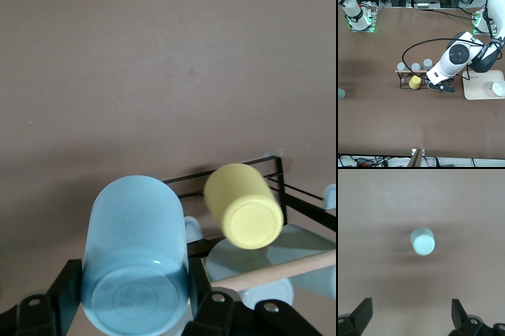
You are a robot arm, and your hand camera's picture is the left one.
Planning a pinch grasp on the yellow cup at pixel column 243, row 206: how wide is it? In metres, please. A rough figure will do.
0.06 m.
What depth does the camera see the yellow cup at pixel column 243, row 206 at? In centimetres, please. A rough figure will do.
26 cm.
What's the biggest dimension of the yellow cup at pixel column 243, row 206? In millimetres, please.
95 mm.
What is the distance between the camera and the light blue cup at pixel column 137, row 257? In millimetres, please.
132 mm.
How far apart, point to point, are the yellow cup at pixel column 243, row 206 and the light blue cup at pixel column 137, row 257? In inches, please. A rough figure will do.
6 in.
